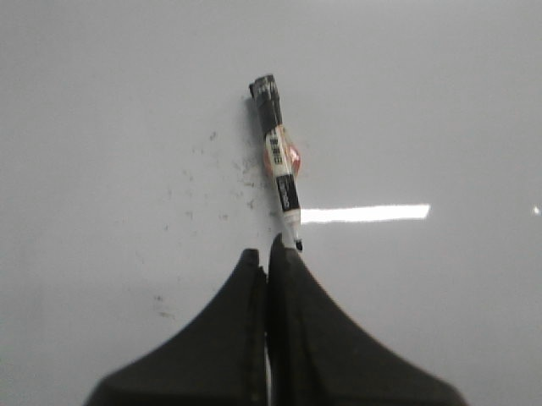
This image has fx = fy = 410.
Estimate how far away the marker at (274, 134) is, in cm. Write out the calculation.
Real span ≈ 12.3 cm
Edges: (260, 77), (299, 230)
Span in pixels = √((299 − 260)² + (230 − 77)²) = 158 px
Distance from the camera = focal length × real span ÷ span in pixels = 410 × 12.3 ÷ 158 = 31.9 cm
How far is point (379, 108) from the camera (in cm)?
35.5
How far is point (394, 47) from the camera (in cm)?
36.2
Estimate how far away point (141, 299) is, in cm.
32.8
